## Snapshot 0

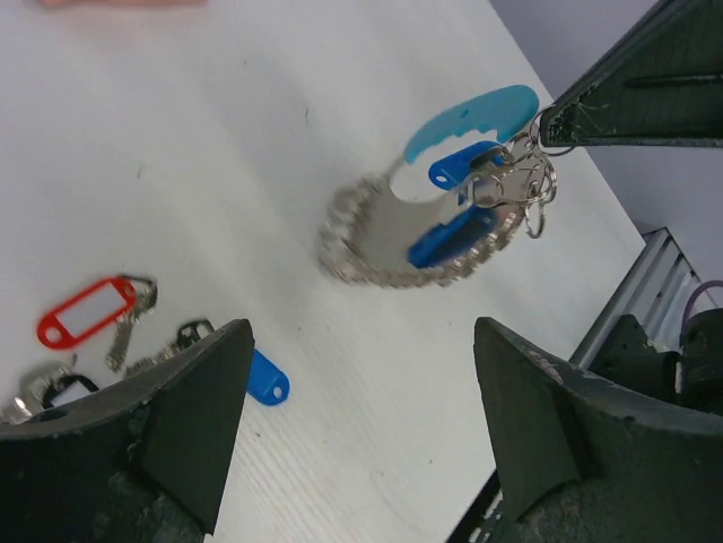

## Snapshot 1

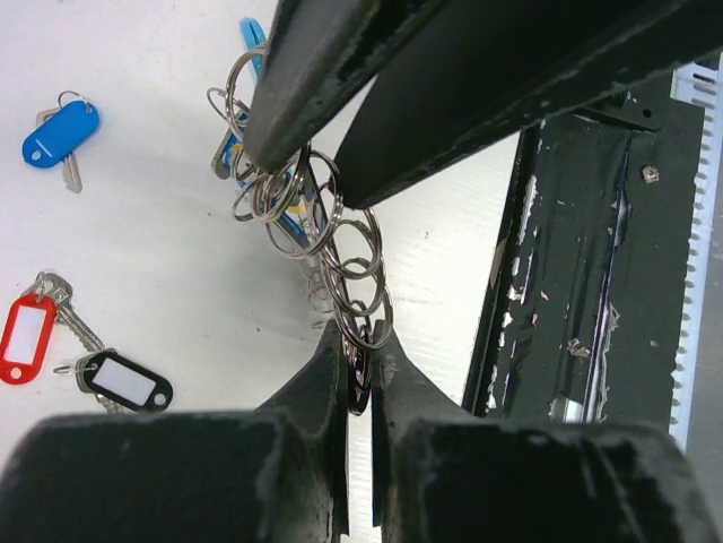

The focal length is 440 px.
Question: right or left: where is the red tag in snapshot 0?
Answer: left

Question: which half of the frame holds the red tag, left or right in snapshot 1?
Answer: left

